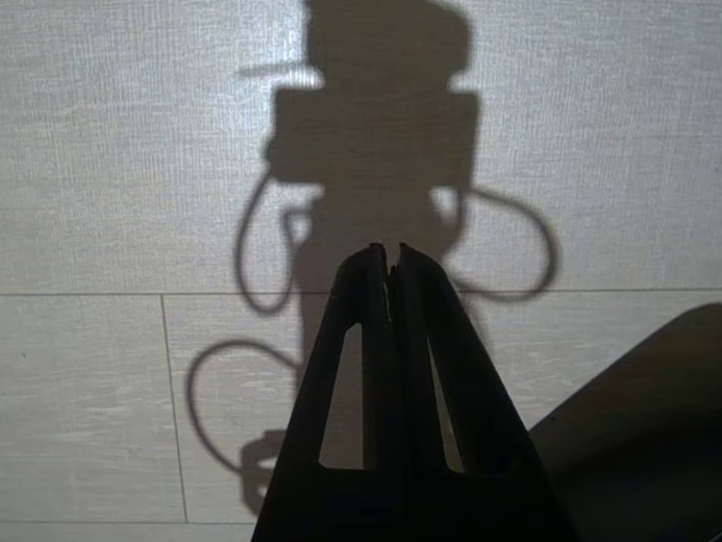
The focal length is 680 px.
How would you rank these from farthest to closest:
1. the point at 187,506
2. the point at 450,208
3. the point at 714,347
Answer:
1. the point at 187,506
2. the point at 714,347
3. the point at 450,208

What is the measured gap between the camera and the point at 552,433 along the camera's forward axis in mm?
508

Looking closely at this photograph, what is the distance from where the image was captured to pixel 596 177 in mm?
451

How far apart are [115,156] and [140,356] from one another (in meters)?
0.143

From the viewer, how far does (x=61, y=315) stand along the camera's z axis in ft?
1.543

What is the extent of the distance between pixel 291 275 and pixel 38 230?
6.87 inches

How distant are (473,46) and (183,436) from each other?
13.40 inches

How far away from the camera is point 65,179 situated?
441 mm

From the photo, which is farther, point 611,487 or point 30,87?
point 611,487

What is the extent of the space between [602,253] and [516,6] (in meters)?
0.170

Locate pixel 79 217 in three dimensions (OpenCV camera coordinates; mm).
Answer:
(-189, -36, 449)

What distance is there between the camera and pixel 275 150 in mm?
439

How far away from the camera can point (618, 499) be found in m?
0.448

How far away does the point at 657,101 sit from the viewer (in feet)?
1.435

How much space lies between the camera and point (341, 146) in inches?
17.33

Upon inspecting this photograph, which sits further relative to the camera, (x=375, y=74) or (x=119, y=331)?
(x=119, y=331)

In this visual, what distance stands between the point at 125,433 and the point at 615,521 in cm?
34.7

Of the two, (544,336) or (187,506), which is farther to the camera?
(187,506)

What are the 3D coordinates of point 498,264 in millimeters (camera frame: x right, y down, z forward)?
(93, -4, 467)

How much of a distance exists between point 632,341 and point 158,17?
0.383 meters

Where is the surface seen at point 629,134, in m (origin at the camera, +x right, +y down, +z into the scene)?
(0.171, -0.086, 0.443)

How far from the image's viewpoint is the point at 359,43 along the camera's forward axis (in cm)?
42.2

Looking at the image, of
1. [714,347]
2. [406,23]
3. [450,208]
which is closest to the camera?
[406,23]
